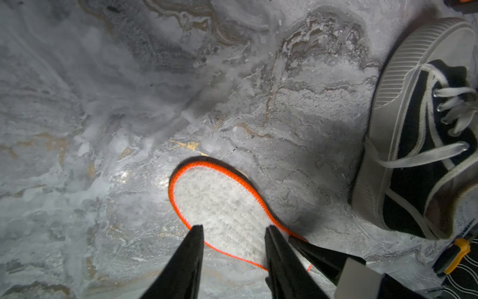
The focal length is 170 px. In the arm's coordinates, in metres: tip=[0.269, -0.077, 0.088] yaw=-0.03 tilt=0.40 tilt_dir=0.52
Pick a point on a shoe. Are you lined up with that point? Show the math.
Shoe: pixel (419, 167)
Going straight down, the gripper lands at: (208, 174)
Gap right in the picture ≈ 0.216 m
Gap up in the picture ≈ 0.001 m
Picture right, in the arm's axes = (cos(yaw), sin(yaw)) = (cos(-0.03), sin(-0.03)) = (1.000, -0.030)
Picture up, in the arm's axes = (-sin(yaw), cos(yaw)) = (0.030, 1.000)
Move = gap right × picture right + gap up × picture up = 0.216 × (1.000, -0.030) + 0.001 × (0.030, 1.000) = (0.216, -0.005) m
Target = tip + move = (0.269, -0.077) + (0.216, -0.005) = (0.485, -0.082) m
Length of the move = √(0.216² + (-0.005)²) = 0.216 m
Lined up (within 0.02 m)? 0.216 ≥ 0.02, so no
